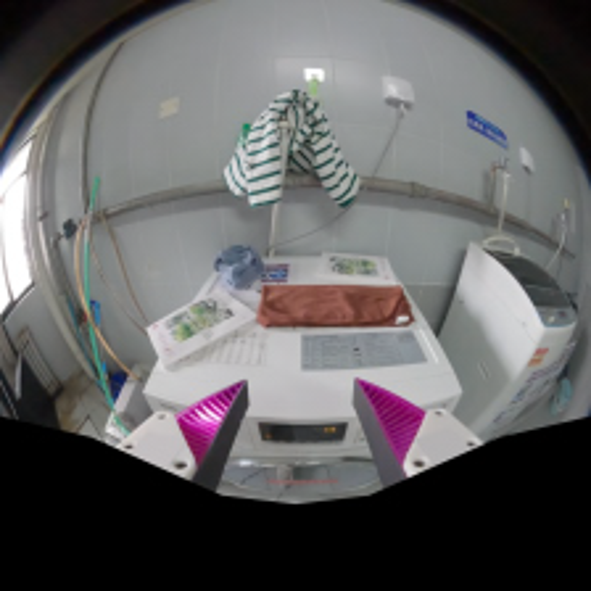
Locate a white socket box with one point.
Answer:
[399, 93]

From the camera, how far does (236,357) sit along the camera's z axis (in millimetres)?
417

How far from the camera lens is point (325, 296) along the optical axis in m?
0.561

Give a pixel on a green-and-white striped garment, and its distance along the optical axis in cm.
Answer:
(288, 146), 50.1 cm

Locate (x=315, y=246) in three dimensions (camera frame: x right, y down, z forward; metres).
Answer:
(0.070, -0.174, 0.822)

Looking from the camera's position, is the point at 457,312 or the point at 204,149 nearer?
the point at 204,149

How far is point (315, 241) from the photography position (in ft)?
2.662

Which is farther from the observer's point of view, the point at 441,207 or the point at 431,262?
the point at 431,262

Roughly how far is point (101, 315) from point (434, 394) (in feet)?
5.263

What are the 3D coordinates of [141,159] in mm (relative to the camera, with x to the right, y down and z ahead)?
(-617, -539, 633)

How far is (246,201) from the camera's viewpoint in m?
0.746

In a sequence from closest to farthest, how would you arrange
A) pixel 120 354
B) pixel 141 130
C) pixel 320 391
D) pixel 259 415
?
pixel 259 415 → pixel 320 391 → pixel 141 130 → pixel 120 354

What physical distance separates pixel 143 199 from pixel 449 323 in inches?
51.73

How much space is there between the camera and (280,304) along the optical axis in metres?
0.537

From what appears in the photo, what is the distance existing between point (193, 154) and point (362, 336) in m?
0.792

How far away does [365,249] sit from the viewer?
32.18 inches

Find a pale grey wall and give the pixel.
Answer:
(199,80)

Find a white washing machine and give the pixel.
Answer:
(507,317)

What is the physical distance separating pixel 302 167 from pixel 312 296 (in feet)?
1.274

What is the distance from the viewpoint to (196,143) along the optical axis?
2.057 ft

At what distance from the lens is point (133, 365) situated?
1233 mm
